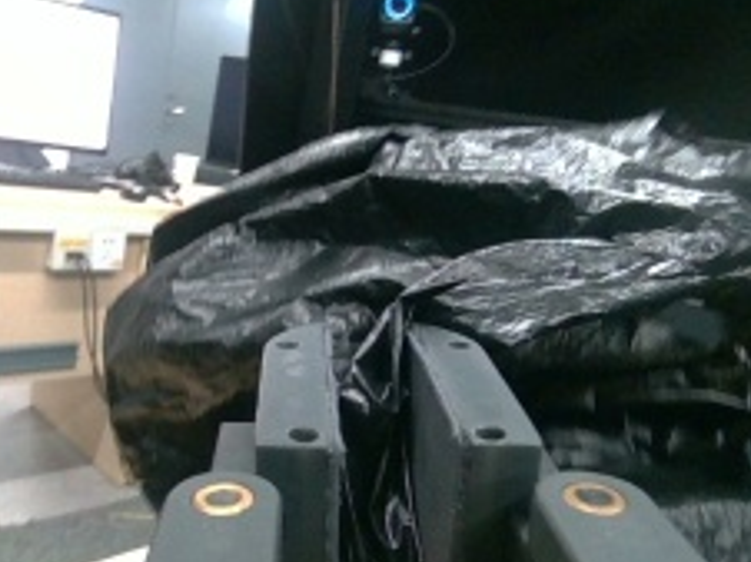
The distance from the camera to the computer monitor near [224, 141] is 237.5 cm.
